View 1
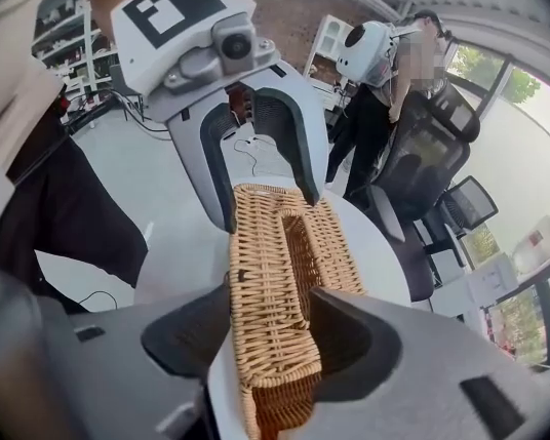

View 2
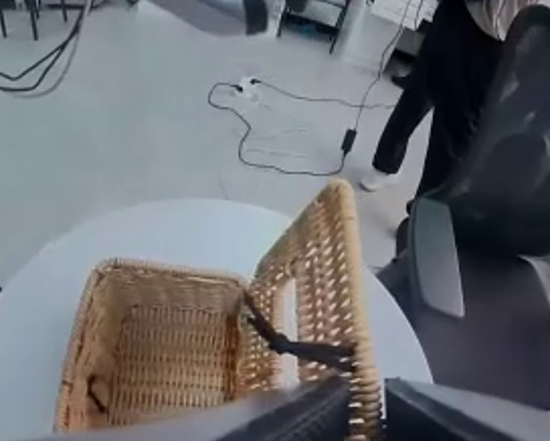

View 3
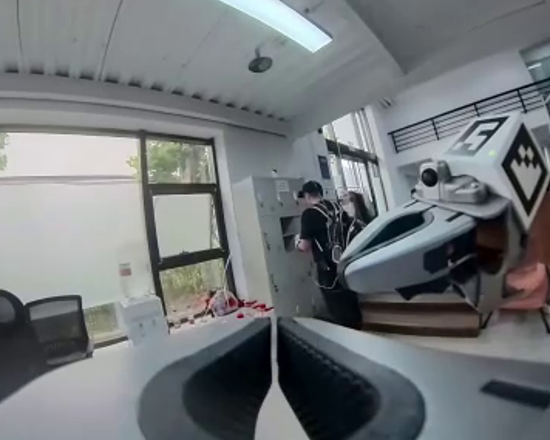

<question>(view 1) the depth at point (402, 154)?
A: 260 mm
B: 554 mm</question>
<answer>B</answer>
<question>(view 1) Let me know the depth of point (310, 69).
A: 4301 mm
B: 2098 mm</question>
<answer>B</answer>
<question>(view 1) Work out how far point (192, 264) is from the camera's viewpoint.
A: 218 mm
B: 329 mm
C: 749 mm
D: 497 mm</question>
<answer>A</answer>
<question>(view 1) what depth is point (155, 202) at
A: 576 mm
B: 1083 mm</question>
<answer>B</answer>
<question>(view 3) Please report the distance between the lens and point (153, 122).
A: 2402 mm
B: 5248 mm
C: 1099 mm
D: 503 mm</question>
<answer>A</answer>
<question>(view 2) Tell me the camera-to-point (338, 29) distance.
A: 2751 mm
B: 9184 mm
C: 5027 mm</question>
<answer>A</answer>
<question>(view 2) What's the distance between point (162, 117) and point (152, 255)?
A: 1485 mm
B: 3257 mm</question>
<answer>A</answer>
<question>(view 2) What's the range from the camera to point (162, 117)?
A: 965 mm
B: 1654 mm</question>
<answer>B</answer>
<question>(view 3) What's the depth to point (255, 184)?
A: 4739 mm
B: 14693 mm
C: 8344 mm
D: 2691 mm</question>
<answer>D</answer>
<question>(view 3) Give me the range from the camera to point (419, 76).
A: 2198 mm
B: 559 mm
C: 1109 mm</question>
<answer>A</answer>
